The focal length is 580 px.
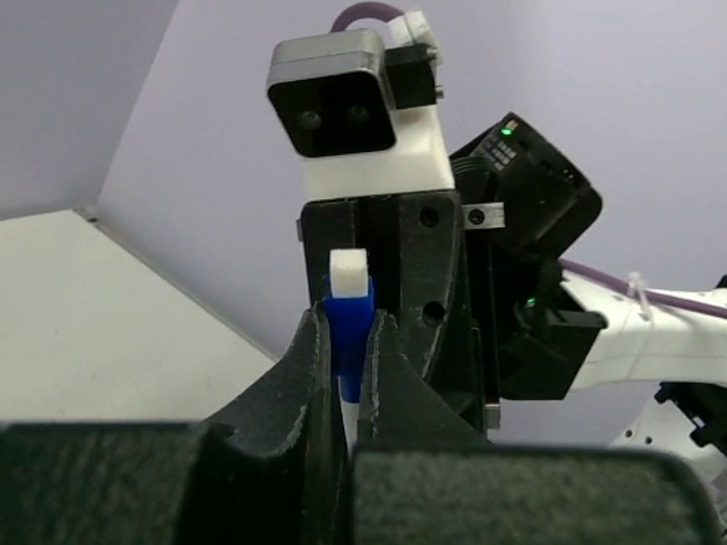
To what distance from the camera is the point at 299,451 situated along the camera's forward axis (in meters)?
0.07

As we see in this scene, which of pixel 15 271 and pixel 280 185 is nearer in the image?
pixel 15 271

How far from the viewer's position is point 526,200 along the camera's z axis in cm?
27.5

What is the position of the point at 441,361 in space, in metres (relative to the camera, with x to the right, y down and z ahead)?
(0.028, 0.032, 0.208)

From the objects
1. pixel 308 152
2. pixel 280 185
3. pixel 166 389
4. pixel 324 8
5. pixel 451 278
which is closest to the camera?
pixel 451 278

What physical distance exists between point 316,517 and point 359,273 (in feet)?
0.26

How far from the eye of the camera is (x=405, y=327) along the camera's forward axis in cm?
19.1

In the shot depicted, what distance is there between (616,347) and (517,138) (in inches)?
6.23

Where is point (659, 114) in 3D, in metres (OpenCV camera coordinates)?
(0.353, -0.188, 0.669)

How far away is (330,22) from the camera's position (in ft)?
2.52

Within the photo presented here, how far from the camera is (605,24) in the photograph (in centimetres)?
66.6

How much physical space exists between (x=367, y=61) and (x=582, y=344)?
0.709 ft

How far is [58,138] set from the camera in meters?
0.80

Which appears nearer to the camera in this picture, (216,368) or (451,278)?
(451,278)

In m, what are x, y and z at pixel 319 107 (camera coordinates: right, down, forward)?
(-0.016, -0.060, 0.209)

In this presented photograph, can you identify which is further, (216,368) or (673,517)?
(216,368)

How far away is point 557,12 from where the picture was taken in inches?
26.74

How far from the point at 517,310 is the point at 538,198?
0.212 ft

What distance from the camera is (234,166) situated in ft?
2.83

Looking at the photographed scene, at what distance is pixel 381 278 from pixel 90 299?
648mm

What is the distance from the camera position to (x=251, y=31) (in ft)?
2.65

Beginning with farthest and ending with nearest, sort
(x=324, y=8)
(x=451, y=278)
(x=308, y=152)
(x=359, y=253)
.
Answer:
(x=324, y=8)
(x=308, y=152)
(x=451, y=278)
(x=359, y=253)

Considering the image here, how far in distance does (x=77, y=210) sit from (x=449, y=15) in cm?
64.2
